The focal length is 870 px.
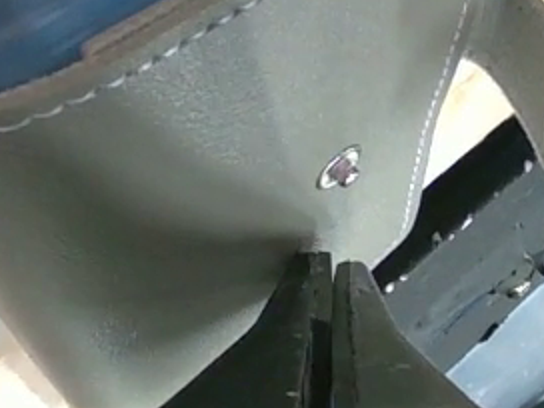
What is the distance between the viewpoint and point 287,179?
11.6cm

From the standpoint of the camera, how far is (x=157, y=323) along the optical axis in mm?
120

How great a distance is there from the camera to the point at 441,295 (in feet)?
0.898

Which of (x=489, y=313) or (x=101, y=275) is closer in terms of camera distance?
(x=101, y=275)

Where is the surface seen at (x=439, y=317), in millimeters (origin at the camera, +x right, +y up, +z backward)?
(56, -37, -286)

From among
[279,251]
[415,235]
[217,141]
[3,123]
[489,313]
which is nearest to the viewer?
[3,123]

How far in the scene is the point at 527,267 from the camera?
30.5 centimetres

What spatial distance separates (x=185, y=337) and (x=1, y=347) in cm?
3.1

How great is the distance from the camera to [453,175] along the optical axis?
0.778 ft

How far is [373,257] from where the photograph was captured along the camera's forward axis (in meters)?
0.164

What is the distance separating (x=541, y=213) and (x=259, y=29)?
0.214 metres

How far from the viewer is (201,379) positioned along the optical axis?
0.093 m

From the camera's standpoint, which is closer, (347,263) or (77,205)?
(77,205)

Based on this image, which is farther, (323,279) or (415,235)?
(415,235)

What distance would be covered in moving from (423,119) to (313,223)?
0.024 m

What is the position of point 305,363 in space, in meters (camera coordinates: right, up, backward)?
(0.004, -0.018, -0.097)

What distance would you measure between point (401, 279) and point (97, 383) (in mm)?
134

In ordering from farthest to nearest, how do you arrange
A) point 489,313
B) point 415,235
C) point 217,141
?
point 489,313, point 415,235, point 217,141

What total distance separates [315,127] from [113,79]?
3.8 centimetres

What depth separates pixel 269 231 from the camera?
12.3 cm

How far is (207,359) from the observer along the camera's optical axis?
5.49 inches

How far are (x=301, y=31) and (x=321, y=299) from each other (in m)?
0.043

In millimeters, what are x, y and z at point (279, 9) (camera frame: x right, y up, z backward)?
(1, 20, -89)
